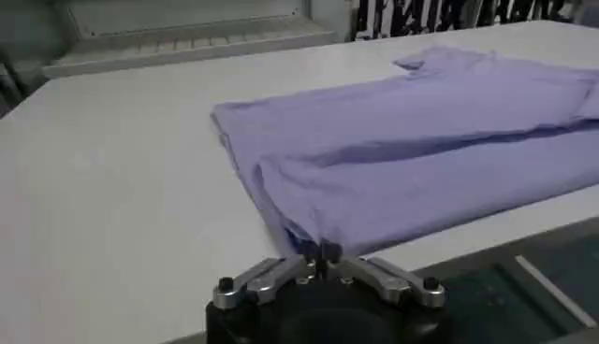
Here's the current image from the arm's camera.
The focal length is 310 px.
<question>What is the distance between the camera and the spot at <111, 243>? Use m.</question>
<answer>Close to 0.290 m.</answer>
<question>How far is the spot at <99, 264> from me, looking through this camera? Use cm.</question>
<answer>27.2 cm from the camera.</answer>
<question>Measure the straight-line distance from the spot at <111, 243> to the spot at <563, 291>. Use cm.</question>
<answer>Straight line: 132.8 cm.</answer>
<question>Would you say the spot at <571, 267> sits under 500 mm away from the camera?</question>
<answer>no</answer>
